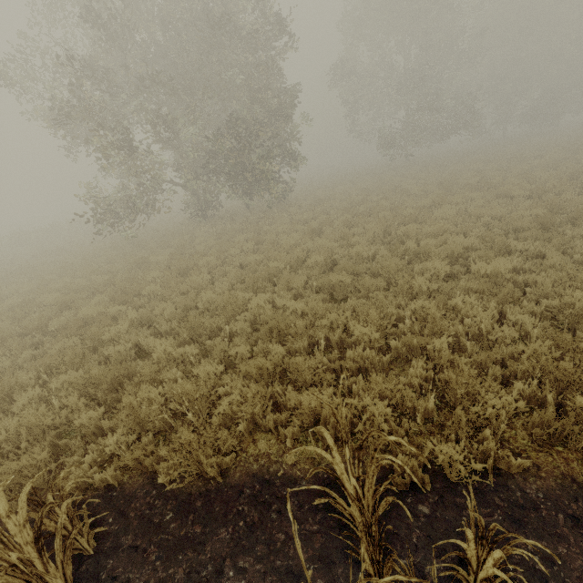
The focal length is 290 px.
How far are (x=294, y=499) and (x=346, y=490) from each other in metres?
1.03

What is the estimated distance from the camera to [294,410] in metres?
4.37

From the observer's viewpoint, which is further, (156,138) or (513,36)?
(513,36)

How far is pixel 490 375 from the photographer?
4.04 meters

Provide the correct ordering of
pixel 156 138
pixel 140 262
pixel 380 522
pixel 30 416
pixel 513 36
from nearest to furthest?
1. pixel 380 522
2. pixel 30 416
3. pixel 140 262
4. pixel 156 138
5. pixel 513 36

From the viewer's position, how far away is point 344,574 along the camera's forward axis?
2.73m

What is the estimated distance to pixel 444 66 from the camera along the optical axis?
1150 inches

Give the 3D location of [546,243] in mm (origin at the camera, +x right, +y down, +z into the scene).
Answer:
(6240, -1172, 7145)

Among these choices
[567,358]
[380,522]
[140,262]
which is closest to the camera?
[380,522]

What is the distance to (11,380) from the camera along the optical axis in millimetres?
5660

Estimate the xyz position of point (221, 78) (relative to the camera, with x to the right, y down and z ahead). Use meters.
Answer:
(-3.57, -10.89, 14.93)

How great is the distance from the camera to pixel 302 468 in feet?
12.1

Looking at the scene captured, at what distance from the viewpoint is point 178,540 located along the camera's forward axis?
323 cm

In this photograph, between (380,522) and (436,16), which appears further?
(436,16)

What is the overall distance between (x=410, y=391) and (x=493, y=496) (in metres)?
1.30

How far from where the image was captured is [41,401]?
5359mm

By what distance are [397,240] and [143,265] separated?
34.2ft

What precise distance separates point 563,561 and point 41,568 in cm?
464

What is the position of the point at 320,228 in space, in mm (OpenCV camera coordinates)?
(1345, -2968, 13664)

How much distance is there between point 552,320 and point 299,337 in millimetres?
4685

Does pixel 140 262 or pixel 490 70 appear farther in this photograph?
pixel 490 70

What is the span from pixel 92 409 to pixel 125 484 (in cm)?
152
